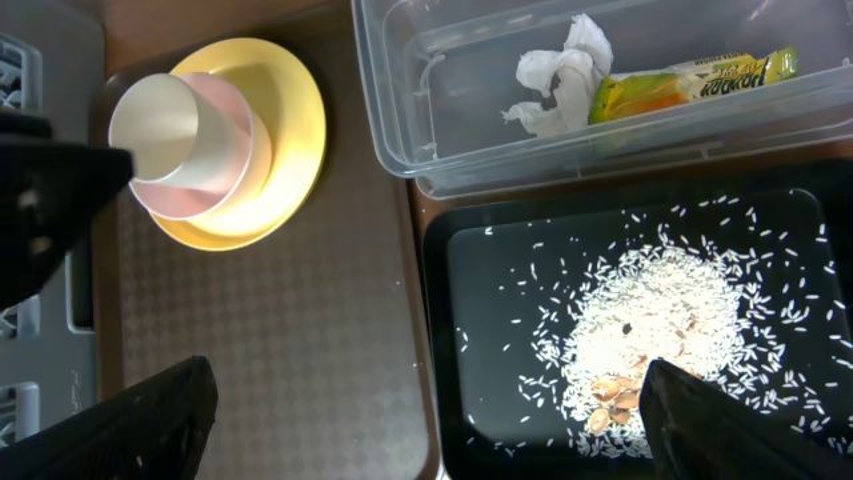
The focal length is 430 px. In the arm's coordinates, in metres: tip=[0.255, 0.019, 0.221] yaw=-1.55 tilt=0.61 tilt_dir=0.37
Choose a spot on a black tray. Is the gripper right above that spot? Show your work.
Black tray: at (493, 307)
Going straight down, the gripper lands at: (496, 329)
Offset right in the picture ≈ -0.002 m
Offset up in the picture ≈ 0.016 m
Picture right, in the arm's axes = (cos(yaw), sin(yaw)) = (cos(-1.55), sin(-1.55)) = (0.021, -1.000)
Picture up, in the arm's axes = (-sin(yaw), cos(yaw)) = (1.000, 0.021)
Move = offset right × picture right + offset up × picture up = -0.002 × (0.021, -1.000) + 0.016 × (1.000, 0.021) = (0.016, 0.002) m
Goal = tip + move = (0.255, 0.019) + (0.016, 0.002) = (0.271, 0.021) m
Distance to move = √(0.016² + 0.002²) = 0.016 m
Lined up (within 0.02 m)? 0.016 < 0.02, so yes
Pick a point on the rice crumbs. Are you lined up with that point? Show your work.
Rice crumbs: at (655, 314)
Going straight down, the gripper lands at: (496, 329)
Offset right in the picture ≈ 0.106 m
Offset up in the picture ≈ 0.013 m
Picture right, in the arm's axes = (cos(yaw), sin(yaw)) = (cos(-1.55), sin(-1.55)) = (0.021, -1.000)
Picture up, in the arm's axes = (-sin(yaw), cos(yaw)) = (1.000, 0.021)
Move = offset right × picture right + offset up × picture up = 0.106 × (0.021, -1.000) + 0.013 × (1.000, 0.021) = (0.015, -0.106) m
Goal = tip + move = (0.255, 0.019) + (0.015, -0.106) = (0.270, -0.087) m
Distance to move = √(0.015² + (-0.106)²) = 0.107 m
Lined up (within 0.02 m)? 0.107 ≥ 0.02, so no
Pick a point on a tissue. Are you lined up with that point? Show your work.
Tissue: at (563, 74)
Going straight down, the gripper lands at: (496, 329)
Offset right in the picture ≈ 0.050 m
Offset up in the picture ≈ 0.171 m
Picture right, in the arm's axes = (cos(yaw), sin(yaw)) = (cos(-1.55), sin(-1.55)) = (0.021, -1.000)
Picture up, in the arm's axes = (-sin(yaw), cos(yaw)) = (1.000, 0.021)
Move = offset right × picture right + offset up × picture up = 0.050 × (0.021, -1.000) + 0.171 × (1.000, 0.021) = (0.172, -0.046) m
Goal = tip + move = (0.255, 0.019) + (0.172, -0.046) = (0.427, -0.027) m
Distance to move = √(0.172² + (-0.046)²) = 0.178 m
Lined up (within 0.02 m)? 0.178 ≥ 0.02, so no
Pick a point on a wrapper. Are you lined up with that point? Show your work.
Wrapper: at (680, 82)
Going straight down, the gripper lands at: (496, 329)
Offset right in the picture ≈ 0.121 m
Offset up in the picture ≈ 0.159 m
Picture right, in the arm's axes = (cos(yaw), sin(yaw)) = (cos(-1.55), sin(-1.55)) = (0.021, -1.000)
Picture up, in the arm's axes = (-sin(yaw), cos(yaw)) = (1.000, 0.021)
Move = offset right × picture right + offset up × picture up = 0.121 × (0.021, -1.000) + 0.159 × (1.000, 0.021) = (0.162, -0.118) m
Goal = tip + move = (0.255, 0.019) + (0.162, -0.118) = (0.417, -0.099) m
Distance to move = √(0.162² + (-0.118)²) = 0.200 m
Lined up (within 0.02 m)? 0.200 ≥ 0.02, so no
